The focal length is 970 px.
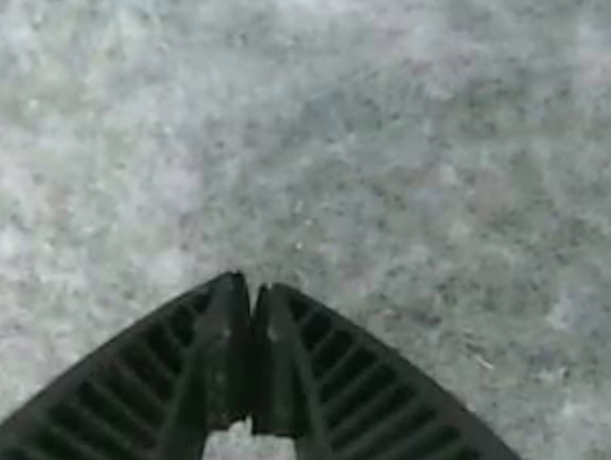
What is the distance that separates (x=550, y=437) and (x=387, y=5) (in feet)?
0.22

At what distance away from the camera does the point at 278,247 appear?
0.14m

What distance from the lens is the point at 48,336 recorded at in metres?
0.14

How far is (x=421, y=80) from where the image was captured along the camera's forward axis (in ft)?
0.45

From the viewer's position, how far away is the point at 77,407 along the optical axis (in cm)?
10.0

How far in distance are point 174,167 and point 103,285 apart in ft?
0.07

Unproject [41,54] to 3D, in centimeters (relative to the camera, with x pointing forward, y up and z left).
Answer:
(13.3, 2.4, 3.7)

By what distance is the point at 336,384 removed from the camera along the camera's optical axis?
111 millimetres

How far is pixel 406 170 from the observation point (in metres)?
0.14

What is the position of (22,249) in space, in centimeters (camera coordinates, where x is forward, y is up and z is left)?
(13.9, -0.3, 4.0)

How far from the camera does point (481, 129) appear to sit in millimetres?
138

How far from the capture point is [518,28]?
0.444 ft

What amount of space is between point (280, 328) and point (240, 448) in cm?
3.5

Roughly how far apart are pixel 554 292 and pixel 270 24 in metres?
0.06

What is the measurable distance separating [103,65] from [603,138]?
72 millimetres

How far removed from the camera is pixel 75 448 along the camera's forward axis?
9.5 cm

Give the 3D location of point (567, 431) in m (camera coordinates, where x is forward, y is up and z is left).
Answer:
(0.147, -0.029, -0.039)
